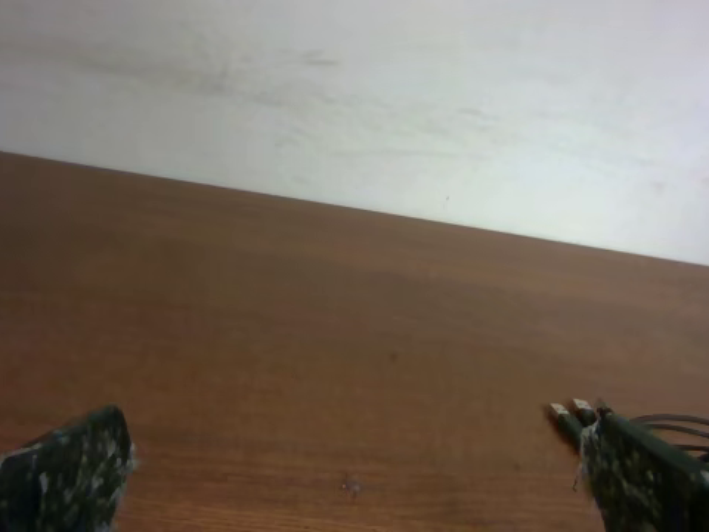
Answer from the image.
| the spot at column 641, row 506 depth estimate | 7.9 centimeters |
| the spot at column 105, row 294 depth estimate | 39.3 centimeters |
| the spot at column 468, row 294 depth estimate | 48.6 centimeters |
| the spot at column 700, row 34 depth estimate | 51.9 centimeters |
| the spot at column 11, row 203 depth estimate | 49.6 centimeters |
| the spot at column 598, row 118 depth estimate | 56.7 centimeters |
